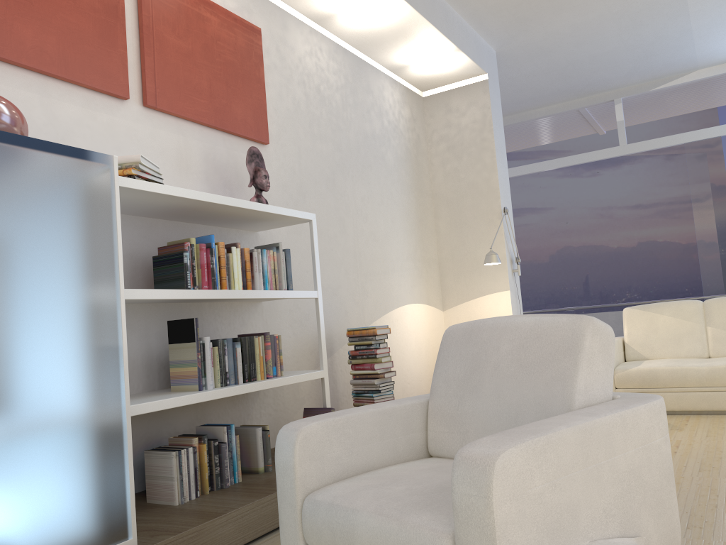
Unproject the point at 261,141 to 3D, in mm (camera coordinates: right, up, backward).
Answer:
(-657, 851, -4088)

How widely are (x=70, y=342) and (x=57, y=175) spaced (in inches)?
21.8

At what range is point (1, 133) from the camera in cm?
194

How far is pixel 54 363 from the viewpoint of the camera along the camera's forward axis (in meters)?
2.00

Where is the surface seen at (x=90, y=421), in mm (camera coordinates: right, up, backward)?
(-906, -494, -2089)

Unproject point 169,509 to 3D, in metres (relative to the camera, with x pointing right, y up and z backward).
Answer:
(-0.82, -1.00, -2.66)

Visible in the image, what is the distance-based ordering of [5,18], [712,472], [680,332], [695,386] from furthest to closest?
1. [680,332]
2. [695,386]
3. [712,472]
4. [5,18]

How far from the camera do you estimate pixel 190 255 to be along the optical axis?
295 centimetres

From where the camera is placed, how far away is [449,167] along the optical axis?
6381 mm

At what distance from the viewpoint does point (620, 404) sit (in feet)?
5.98

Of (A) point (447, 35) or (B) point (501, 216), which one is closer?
(A) point (447, 35)

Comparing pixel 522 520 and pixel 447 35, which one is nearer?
pixel 522 520

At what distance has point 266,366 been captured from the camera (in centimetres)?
333

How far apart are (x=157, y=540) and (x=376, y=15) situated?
4.01 m

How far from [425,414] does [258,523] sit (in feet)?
3.08

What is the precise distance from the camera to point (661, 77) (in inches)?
303

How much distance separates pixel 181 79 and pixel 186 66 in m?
0.10

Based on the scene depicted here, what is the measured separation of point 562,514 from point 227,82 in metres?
3.21

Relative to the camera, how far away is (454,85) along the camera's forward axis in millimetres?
6379

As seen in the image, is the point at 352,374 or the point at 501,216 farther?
the point at 501,216

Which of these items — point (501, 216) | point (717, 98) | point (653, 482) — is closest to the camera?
point (653, 482)

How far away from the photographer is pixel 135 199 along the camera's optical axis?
2832 millimetres

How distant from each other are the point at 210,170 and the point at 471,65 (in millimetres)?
3275
